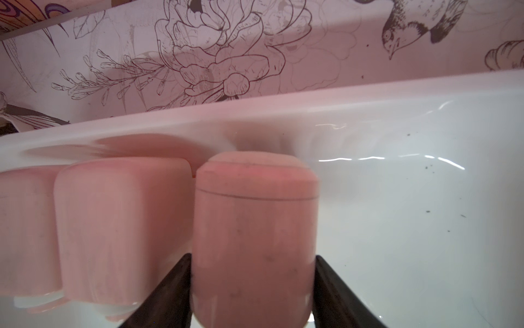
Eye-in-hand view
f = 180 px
which way to nudge the arm for the white tray @ <421, 219>, left or right
Reply in plain English.
Relative to the end effector, the white tray @ <421, 219> falls on the right.
fingertips to the white tray @ <421, 219>, forward component along the gripper's axis only? Reply in plain English.
In the gripper's forward direction, the gap from the tips to the white tray @ <421, 219> measures 2.9cm.
